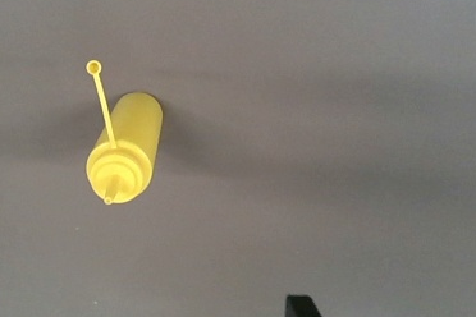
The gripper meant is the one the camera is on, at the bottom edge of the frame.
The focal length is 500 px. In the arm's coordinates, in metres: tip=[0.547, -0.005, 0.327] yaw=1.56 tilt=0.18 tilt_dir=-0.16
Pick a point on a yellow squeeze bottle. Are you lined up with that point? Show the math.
Yellow squeeze bottle: pixel (120, 159)
Where the gripper would land: (171, 88)
Gap right in the image ≈ -0.032 m
Gap up in the image ≈ -0.018 m
Image right, in the arm's axes = (cos(yaw), sin(yaw)) = (cos(1.56), sin(1.56)) = (0.011, 1.000)
Image up, in the arm's axes = (-sin(yaw), cos(yaw)) = (-1.000, 0.011)
Move = gap right × image right + gap up × image up = -0.032 × (0.011, 1.000) + (-0.018) × (-1.000, 0.011) = (0.018, -0.032) m
Goal = tip + move = (0.547, -0.005) + (0.018, -0.032) = (0.565, -0.037) m
Distance to move = √(0.018² + (-0.032)²) = 0.037 m
Lined up (within 0.02 m)? 0.037 ≥ 0.02, so no
